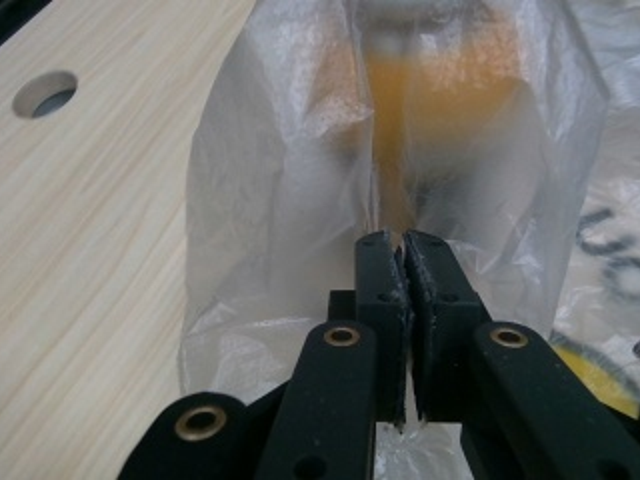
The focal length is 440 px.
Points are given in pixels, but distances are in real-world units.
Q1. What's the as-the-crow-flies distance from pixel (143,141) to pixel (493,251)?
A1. Around 252 millimetres.

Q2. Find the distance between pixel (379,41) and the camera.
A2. Around 126 millimetres.

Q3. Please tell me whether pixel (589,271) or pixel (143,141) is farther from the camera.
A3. Pixel (143,141).

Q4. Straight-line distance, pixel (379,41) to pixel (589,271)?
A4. Around 147 millimetres.

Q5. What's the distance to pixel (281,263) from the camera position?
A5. Around 167 millimetres.

